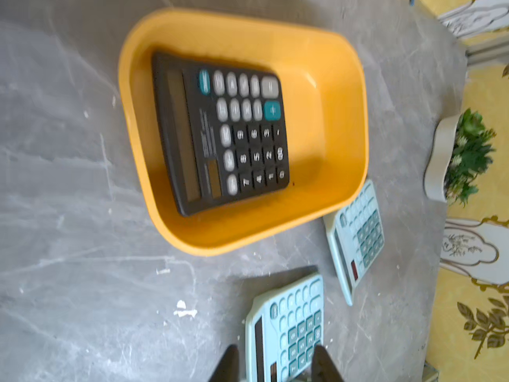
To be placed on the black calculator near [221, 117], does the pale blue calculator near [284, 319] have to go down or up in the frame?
Up.

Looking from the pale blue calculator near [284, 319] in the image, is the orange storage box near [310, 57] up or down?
Up.

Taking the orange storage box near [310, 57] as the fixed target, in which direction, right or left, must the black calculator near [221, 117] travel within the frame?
Right.

